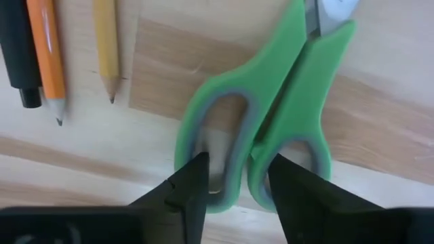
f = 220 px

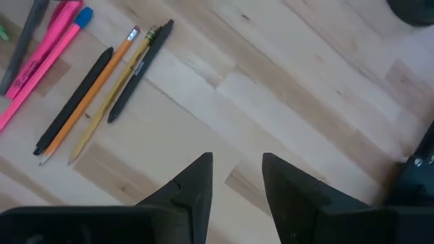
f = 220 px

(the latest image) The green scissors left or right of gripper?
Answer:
Left
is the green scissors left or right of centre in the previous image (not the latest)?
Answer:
Right
